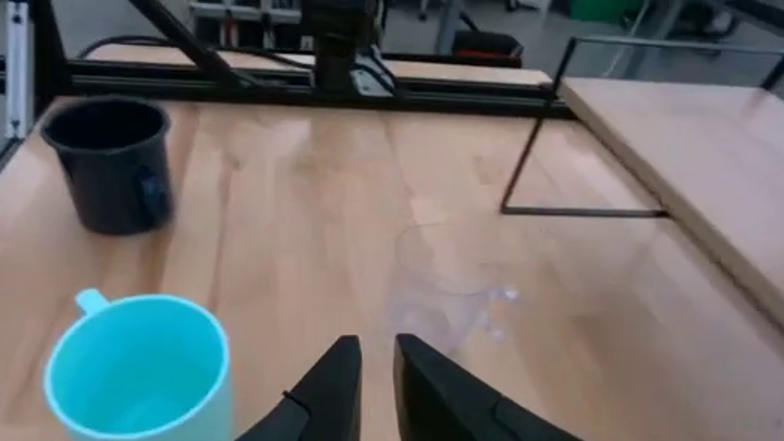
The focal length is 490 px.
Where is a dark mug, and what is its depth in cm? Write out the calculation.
Location: (105, 133)
Edges: (103, 98), (111, 234)
Apparent size = √((111 - 103)² + (234 - 98)²) = 136 px
Physical size ≈ 12.2 cm
Depth = focal length × physical size / apparent size = 490 × 12.2 / 136 = 44.0 cm
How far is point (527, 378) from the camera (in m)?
0.359
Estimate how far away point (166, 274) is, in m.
0.402
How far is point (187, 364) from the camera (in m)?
0.285
